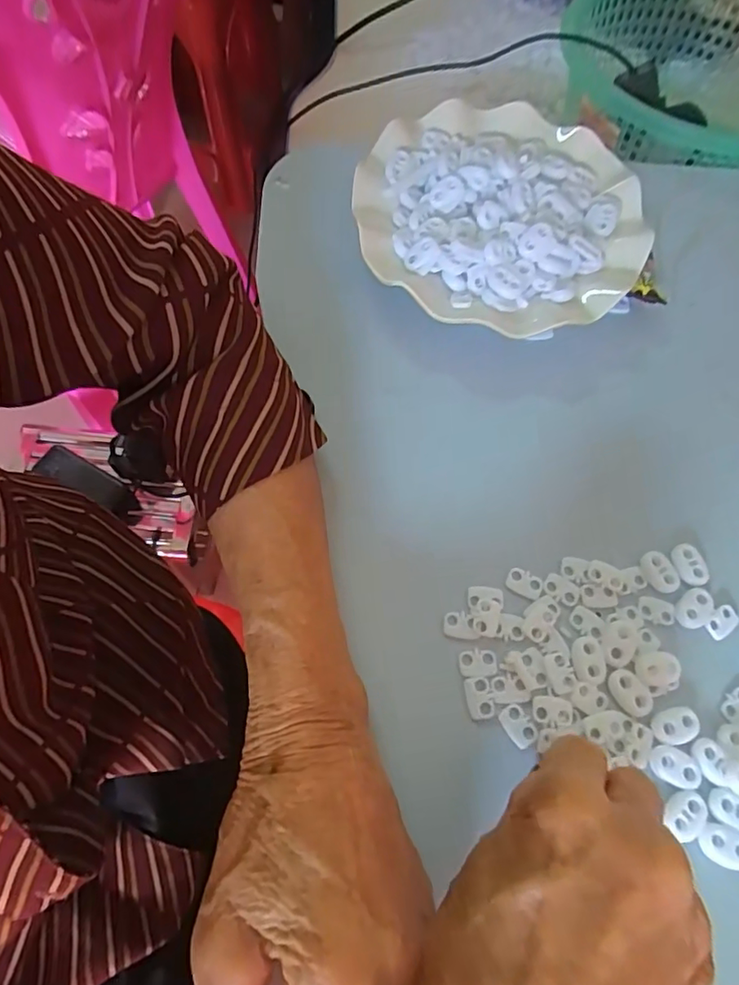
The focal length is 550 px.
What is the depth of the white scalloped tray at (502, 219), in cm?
33.5
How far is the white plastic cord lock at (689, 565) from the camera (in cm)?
28.1
